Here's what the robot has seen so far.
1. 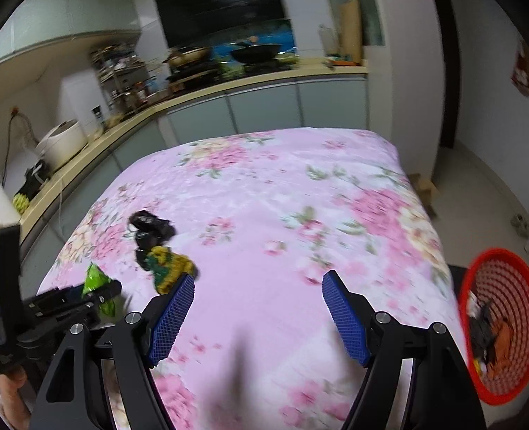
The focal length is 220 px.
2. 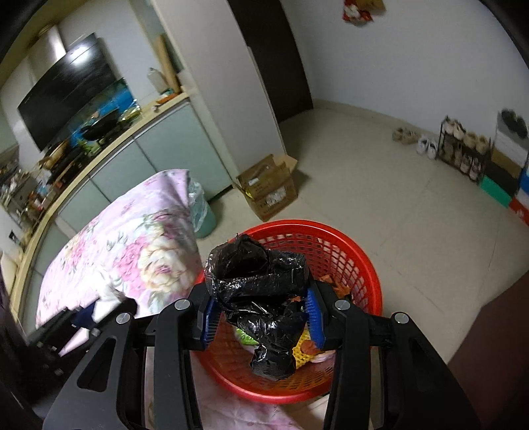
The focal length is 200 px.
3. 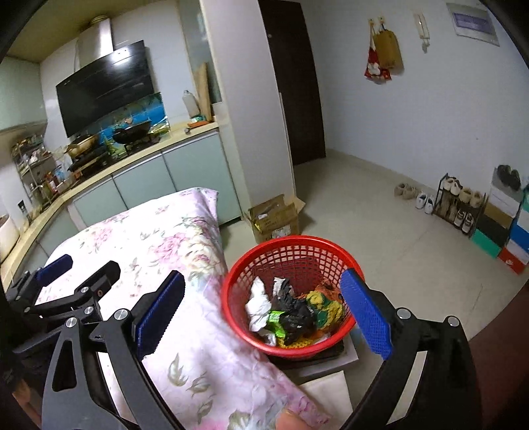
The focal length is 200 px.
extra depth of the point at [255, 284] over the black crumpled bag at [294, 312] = 5.2 centimetres.
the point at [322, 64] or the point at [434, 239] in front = The point at [434, 239].
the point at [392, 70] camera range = 108.1 centimetres.
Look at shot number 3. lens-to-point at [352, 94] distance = 162.0 centimetres.
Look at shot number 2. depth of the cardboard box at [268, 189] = 105.7 centimetres.
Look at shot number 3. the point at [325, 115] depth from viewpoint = 208.9 centimetres.
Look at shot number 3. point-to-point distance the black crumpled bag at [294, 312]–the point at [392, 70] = 188.1 centimetres.
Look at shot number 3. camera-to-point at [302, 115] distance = 203.0 centimetres.
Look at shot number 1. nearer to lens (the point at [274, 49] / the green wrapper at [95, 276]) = The green wrapper at [95, 276].
